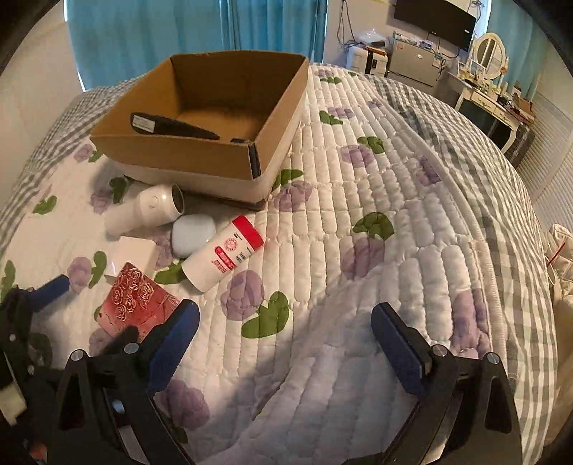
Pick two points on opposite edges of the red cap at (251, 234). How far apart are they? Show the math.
Physical size ≈ 3.4 cm
Edge pixels: (237, 217), (260, 246)
Size in the image = √((260 − 237)² + (246 − 217)²) = 37 px
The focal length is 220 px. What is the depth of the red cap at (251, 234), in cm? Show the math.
Distance = focal length × physical size ÷ size in the image = 220 × 3.4 ÷ 37 = 20.2 cm
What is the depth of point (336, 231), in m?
0.208
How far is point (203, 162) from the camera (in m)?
0.169
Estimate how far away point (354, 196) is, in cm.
21.5
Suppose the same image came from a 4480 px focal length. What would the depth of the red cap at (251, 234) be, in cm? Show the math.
Distance = focal length × physical size ÷ size in the image = 4480 × 3.4 ÷ 37 = 411.7 cm
